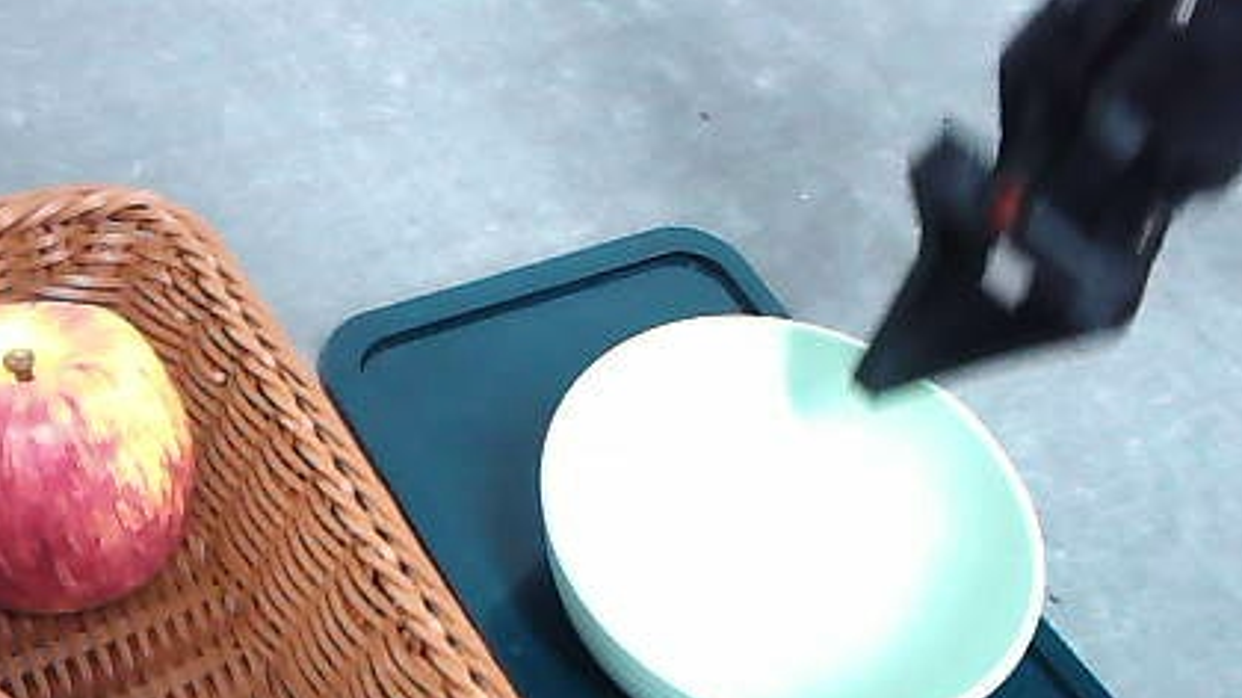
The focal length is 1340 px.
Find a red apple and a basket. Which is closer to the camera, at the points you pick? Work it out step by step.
Red apple: pixel (31, 418), depth ≈ 30.5 cm
Basket: pixel (300, 663), depth ≈ 34.9 cm
Comparison: 30.5 < 34.9
Closer: red apple
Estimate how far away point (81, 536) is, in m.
0.318
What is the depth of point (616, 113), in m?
0.540
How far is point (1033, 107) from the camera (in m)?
0.329
